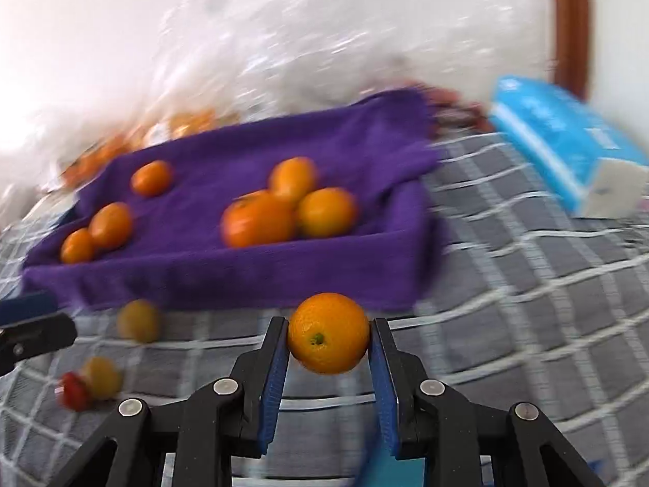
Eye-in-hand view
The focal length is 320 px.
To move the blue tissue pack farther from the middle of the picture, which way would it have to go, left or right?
right
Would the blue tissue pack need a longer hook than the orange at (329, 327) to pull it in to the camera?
yes
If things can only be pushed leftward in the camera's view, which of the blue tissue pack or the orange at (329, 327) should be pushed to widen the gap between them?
the orange
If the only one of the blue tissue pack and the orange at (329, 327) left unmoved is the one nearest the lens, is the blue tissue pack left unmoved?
no
